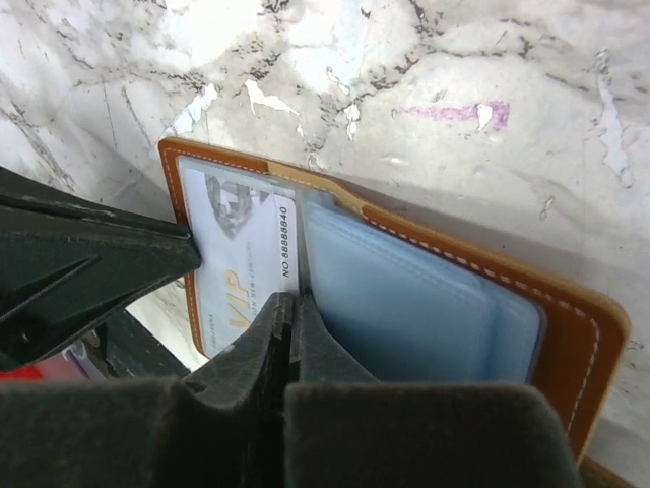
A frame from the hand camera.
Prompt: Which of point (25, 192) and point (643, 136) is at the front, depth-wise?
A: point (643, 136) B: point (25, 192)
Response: A

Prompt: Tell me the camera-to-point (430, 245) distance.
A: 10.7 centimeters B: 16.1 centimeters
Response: A

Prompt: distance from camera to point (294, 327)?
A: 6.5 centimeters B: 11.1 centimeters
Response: B

